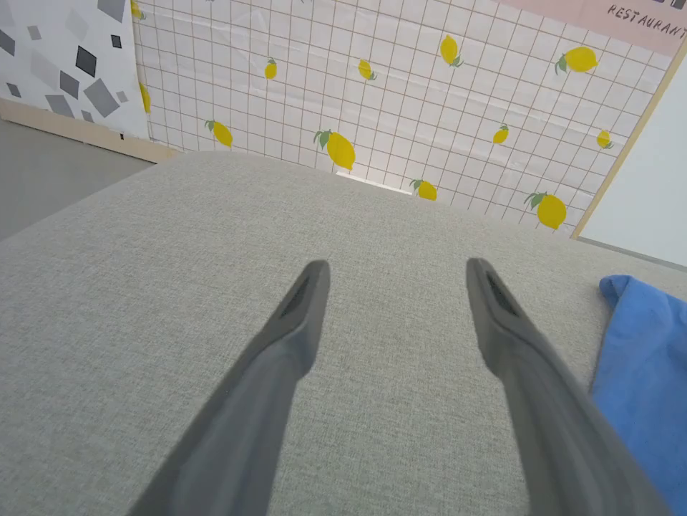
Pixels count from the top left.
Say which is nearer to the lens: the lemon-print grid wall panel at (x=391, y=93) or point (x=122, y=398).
Point (x=122, y=398).
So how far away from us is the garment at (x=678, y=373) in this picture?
~22.4cm.
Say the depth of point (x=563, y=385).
~6.0cm.
